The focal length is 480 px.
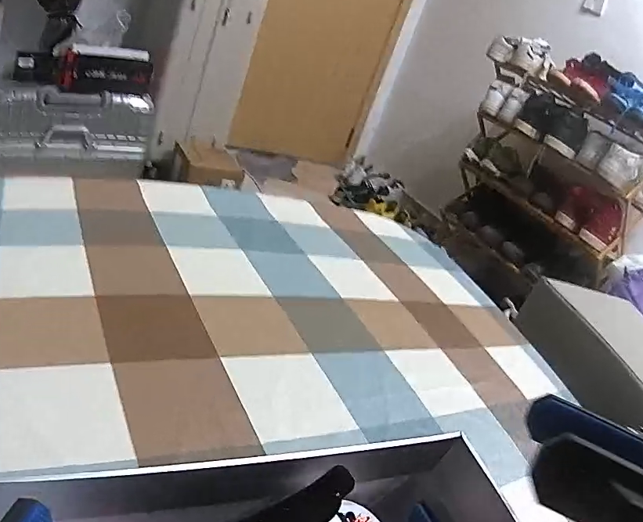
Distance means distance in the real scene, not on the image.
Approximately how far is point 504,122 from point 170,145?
1.128 metres

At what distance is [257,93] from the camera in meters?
2.157

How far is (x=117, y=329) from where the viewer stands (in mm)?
259

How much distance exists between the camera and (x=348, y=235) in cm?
51.7

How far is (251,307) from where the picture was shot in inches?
13.01

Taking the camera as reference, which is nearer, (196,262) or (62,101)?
(196,262)

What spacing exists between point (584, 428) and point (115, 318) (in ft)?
0.826

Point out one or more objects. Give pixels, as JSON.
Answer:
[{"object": "open rectangular box", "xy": [500, 493]}]

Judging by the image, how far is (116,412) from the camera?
0.207 metres

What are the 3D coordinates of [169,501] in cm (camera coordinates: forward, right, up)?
(13.0, -4.6, -7.4)

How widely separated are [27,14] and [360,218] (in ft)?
5.310

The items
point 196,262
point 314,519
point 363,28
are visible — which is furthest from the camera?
point 363,28

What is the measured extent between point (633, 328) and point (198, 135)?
1.408 metres

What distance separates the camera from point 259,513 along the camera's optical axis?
0.457 ft

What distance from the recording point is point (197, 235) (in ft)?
1.297

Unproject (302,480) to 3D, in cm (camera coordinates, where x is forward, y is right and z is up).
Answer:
(15.6, -0.5, -7.6)

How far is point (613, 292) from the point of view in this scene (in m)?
1.297

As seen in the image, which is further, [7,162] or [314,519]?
[7,162]
